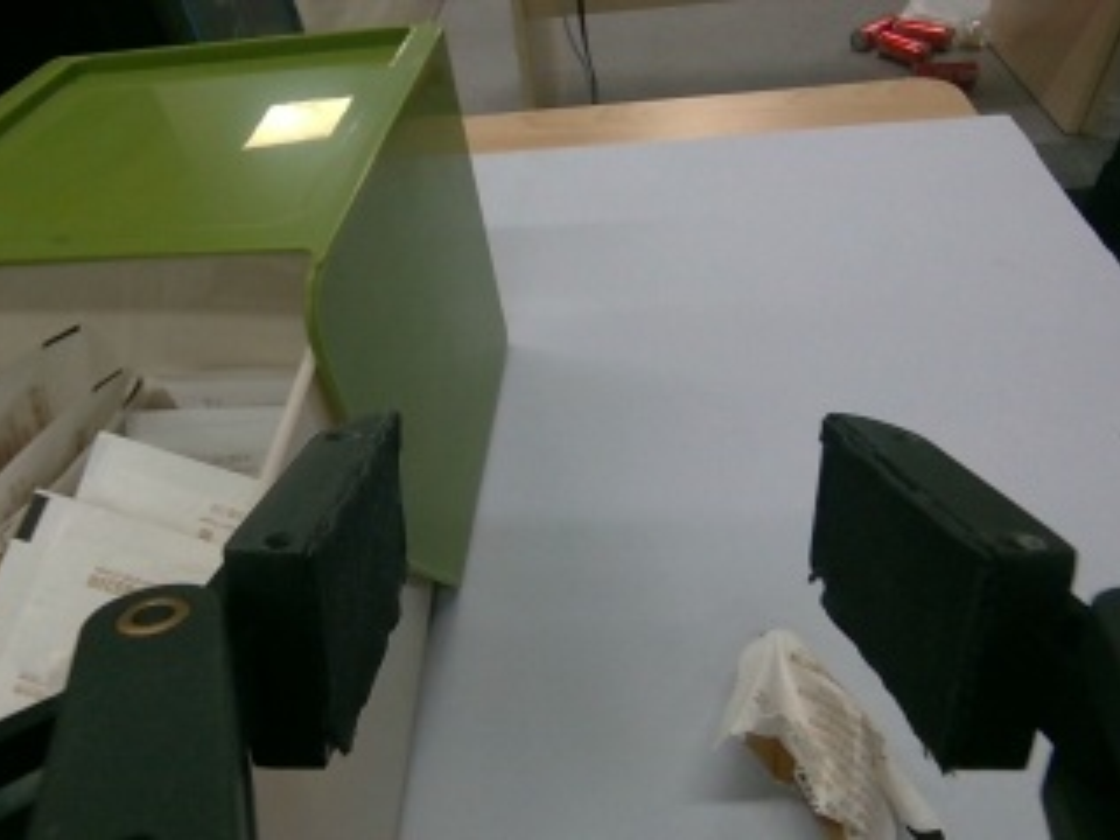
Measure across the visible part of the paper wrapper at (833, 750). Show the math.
True size ≈ 2.3 cm
Edge pixels: (796, 788), (865, 719)
Apparent size = √((865 - 796)² + (788 - 719)²) = 98 px
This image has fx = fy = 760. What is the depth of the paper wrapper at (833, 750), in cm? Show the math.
Depth = focal length · true size / apparent size = 760 · 2.3 / 98 = 17.8 cm
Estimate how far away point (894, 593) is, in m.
0.082
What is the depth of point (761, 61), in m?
1.976
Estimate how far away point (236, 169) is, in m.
0.183
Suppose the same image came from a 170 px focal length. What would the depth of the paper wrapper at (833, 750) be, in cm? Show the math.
Depth = focal length · true size / apparent size = 170 · 2.3 / 98 = 4.0 cm
